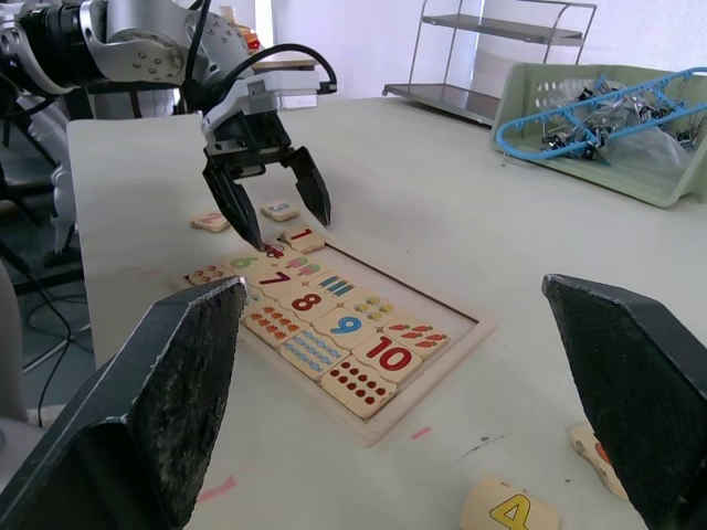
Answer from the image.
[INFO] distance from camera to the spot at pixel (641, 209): 0.45 meters
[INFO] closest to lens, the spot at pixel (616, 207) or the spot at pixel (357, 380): the spot at pixel (357, 380)
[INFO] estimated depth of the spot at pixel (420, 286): 0.32 meters
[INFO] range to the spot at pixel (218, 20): 0.35 meters
